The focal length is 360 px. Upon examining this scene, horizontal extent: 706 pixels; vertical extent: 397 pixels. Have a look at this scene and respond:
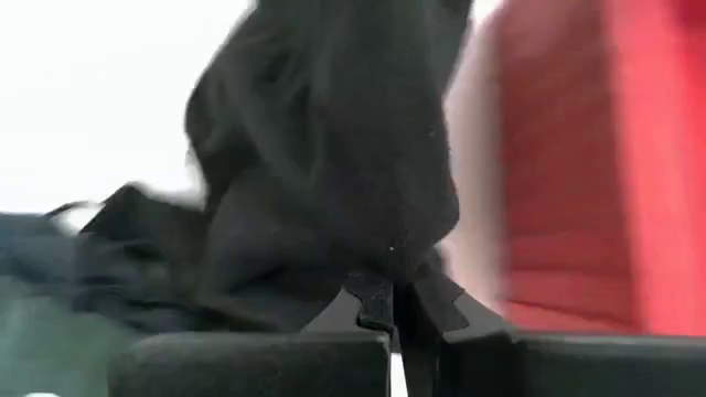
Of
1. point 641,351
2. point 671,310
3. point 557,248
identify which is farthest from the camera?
point 557,248

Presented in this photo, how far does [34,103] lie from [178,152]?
130 millimetres

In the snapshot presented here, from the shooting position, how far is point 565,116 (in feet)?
0.977

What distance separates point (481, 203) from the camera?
15.15 inches

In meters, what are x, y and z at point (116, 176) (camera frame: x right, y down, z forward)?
(-0.215, -0.021, 0.321)

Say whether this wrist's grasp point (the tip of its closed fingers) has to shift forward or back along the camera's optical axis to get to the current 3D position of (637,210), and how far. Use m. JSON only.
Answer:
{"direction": "forward", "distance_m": 0.121}

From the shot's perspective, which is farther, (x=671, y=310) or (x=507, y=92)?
(x=507, y=92)

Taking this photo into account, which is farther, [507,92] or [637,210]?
[507,92]

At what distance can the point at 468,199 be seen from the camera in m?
0.383

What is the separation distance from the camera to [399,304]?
0.277 ft

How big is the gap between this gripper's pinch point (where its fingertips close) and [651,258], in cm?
21.1

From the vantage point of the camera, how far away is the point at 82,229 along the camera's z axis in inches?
11.38

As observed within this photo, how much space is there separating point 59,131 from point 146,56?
10.4 centimetres

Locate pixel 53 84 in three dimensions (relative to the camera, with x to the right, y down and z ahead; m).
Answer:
(-0.275, -0.106, 0.324)

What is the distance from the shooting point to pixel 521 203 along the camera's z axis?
36.0cm

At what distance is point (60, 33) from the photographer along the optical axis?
0.332 metres

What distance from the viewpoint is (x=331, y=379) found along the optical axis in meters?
0.035

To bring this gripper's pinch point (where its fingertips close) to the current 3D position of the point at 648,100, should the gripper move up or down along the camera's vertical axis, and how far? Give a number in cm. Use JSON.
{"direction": "up", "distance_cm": 8.5}

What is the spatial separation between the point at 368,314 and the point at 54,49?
0.418m

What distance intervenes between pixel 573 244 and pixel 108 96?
430 millimetres

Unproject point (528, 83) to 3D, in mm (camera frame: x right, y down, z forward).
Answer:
(169, -114, 346)

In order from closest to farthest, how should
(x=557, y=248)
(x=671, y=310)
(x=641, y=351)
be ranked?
(x=641, y=351), (x=671, y=310), (x=557, y=248)

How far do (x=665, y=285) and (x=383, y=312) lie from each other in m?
0.245

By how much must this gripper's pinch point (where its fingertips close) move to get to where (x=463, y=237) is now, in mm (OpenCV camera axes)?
(103, 20, 265)

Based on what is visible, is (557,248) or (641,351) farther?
(557,248)

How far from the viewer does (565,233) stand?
29.7 cm

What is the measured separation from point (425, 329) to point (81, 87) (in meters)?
0.394
